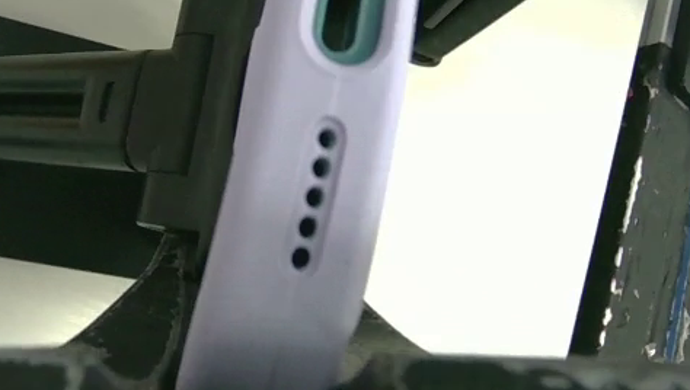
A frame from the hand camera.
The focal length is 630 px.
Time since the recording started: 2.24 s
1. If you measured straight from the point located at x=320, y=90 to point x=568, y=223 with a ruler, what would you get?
Around 12.0 inches
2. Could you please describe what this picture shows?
A close-up of the edge of a pale lilac object with a row of small round holes and a teal-rimmed opening, resting against a dark stand-like frame above a bright white surface.
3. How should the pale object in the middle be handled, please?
Grip it gently by its sides and lift it clear of the dark frame without squeezing hard.
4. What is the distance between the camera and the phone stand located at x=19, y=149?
Around 5.0 inches
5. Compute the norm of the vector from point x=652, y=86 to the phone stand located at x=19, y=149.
Around 14.8 inches
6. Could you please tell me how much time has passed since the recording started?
2.24 s
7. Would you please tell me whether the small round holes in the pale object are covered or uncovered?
The small round holes are uncovered.
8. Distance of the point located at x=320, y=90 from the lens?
Around 2.6 inches
